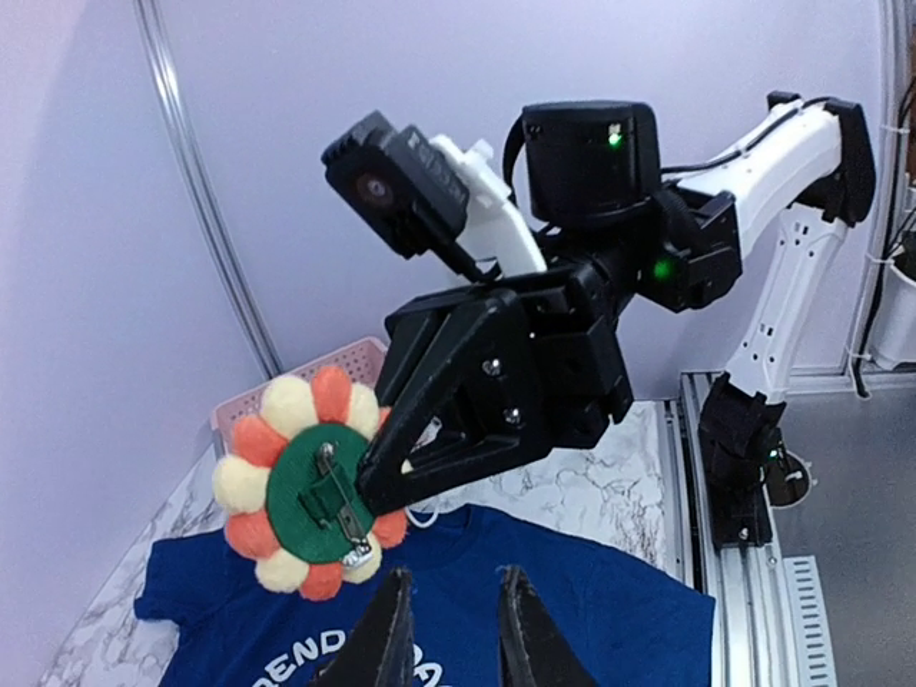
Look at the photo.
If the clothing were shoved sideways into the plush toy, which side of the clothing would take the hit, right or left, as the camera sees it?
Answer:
Left.
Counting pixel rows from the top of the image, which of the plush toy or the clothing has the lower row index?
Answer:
The plush toy.
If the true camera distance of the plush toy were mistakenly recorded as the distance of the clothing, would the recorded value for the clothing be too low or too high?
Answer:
Too low.
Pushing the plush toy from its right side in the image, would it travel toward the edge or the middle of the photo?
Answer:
The edge.
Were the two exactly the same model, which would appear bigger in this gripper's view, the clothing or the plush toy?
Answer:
The plush toy.
